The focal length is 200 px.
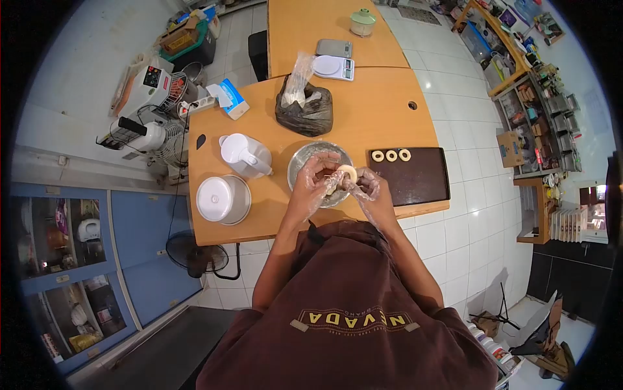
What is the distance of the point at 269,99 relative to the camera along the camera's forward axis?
0.802 meters

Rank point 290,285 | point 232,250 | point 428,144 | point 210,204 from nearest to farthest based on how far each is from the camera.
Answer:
point 290,285 → point 210,204 → point 428,144 → point 232,250

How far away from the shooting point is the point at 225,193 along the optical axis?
0.671 meters

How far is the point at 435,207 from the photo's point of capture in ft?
2.479

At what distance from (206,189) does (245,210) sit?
0.600 ft

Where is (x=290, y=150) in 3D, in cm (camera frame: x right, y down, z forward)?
(-10.3, -21.5, 80.0)

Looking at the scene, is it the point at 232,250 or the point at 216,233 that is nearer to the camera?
the point at 216,233

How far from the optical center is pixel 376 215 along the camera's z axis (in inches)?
13.96

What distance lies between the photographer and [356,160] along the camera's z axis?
2.572ft

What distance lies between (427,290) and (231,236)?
2.479 feet

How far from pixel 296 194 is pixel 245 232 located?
0.520 m

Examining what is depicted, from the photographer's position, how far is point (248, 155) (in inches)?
23.31

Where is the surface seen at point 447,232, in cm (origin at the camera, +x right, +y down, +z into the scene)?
(114.2, 26.1, 143.6)

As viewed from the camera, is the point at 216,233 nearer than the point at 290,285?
No

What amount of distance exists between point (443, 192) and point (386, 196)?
586 millimetres

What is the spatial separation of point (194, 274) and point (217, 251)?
276 millimetres

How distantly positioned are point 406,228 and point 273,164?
114.8 centimetres

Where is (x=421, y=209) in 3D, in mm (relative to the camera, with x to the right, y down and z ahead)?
(455, 29, 771)

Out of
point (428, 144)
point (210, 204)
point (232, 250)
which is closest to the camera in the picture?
point (210, 204)

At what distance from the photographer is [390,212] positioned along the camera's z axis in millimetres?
365

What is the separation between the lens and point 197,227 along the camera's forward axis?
808 mm

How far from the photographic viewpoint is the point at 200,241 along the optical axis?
82.1cm

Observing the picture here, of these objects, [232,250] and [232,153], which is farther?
[232,250]
